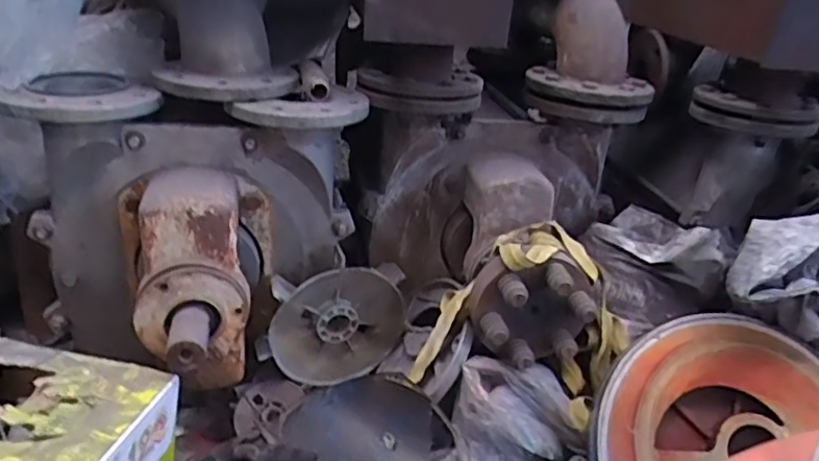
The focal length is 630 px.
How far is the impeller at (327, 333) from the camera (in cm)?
107.5
